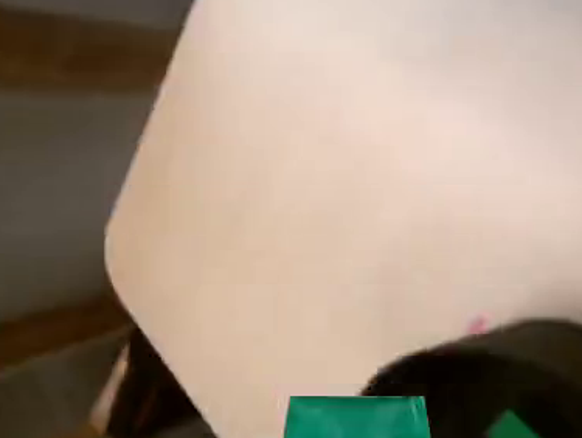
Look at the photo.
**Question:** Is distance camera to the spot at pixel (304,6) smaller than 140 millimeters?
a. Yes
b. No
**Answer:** b

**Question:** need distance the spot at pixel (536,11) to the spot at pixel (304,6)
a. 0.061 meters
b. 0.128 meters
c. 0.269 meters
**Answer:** b

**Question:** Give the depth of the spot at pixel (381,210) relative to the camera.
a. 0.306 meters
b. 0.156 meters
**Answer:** a

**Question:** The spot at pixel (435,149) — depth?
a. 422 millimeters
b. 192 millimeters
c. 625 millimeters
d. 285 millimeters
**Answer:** d

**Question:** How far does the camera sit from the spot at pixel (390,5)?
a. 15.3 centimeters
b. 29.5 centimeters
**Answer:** b

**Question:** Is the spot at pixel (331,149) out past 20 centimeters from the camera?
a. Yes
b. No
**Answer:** a

